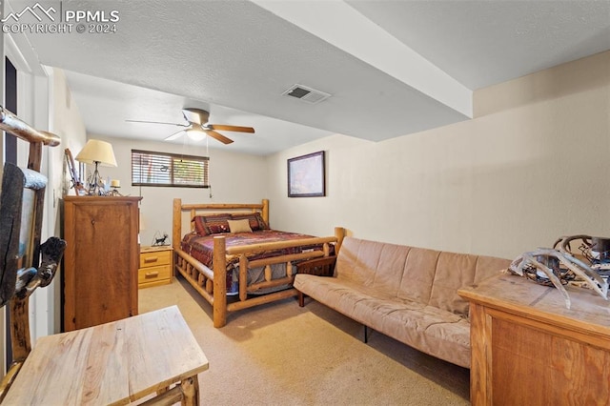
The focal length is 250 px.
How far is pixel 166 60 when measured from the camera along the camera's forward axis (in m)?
1.31

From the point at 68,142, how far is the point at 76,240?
0.97 meters

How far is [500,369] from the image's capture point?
3.53 ft

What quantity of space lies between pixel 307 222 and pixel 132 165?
294cm

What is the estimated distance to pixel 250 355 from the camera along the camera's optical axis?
6.53 feet

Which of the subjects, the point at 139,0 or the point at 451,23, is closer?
the point at 139,0

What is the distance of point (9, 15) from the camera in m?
1.07

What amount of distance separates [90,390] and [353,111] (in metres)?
2.16

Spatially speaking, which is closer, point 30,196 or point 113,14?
point 30,196

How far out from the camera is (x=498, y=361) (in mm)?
1082

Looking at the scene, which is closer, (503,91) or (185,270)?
(503,91)

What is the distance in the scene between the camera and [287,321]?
2.53 m

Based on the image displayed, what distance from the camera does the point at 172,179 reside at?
13.9ft

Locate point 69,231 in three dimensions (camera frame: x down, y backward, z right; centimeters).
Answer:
(20, -175, -168)

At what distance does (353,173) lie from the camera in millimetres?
3324

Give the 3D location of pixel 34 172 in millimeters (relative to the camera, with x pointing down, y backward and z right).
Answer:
(-111, -875, -964)

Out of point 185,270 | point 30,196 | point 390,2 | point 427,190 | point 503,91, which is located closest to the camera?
point 30,196

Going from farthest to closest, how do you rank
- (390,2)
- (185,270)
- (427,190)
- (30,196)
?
(185,270) → (427,190) → (390,2) → (30,196)

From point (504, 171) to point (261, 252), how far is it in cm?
236

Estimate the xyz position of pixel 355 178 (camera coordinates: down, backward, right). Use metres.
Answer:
(-0.32, -3.28, 0.68)

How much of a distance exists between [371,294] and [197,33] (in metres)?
2.32

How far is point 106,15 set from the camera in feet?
3.33

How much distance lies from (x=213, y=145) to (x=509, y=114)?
3.96 meters
